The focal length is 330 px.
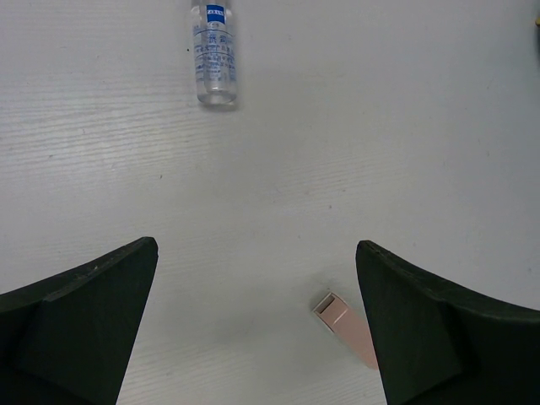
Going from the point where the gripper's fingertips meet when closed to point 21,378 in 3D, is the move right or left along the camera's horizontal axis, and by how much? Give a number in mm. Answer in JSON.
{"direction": "left", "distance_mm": 47}

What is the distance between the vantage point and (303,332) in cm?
28.9

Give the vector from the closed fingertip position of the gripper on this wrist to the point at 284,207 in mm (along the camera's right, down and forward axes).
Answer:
(21, -17, 139)

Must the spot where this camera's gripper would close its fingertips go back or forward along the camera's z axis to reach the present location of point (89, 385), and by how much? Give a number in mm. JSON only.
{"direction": "back", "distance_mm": 54}

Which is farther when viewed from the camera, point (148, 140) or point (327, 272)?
point (327, 272)

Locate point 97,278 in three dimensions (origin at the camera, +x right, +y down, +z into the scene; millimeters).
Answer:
(-51, 22, 99)

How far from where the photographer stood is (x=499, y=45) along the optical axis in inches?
13.41

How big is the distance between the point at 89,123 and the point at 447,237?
1.106ft

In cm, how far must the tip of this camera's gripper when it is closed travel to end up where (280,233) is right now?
13.8

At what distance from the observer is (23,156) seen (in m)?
0.25

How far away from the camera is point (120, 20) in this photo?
0.26m

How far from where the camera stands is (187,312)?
0.27 metres

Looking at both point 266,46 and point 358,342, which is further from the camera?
point 266,46

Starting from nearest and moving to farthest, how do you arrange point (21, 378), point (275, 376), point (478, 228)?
point (21, 378), point (275, 376), point (478, 228)

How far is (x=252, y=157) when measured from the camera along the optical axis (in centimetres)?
28.3

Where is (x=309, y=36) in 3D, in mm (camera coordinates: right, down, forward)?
(38, -155, 297)

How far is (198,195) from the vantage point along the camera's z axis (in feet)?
0.90

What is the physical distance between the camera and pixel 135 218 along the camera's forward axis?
26.2 centimetres

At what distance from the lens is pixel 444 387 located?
0.251ft

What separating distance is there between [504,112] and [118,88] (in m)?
0.38

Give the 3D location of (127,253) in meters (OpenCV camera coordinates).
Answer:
(-0.052, 0.017, 0.122)

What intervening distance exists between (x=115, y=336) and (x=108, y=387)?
1.6cm

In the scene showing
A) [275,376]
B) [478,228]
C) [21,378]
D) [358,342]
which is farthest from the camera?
[478,228]

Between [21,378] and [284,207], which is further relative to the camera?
[284,207]

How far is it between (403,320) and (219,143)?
21.5cm

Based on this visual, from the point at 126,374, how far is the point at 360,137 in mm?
283

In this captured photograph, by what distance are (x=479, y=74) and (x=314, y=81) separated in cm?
18.1
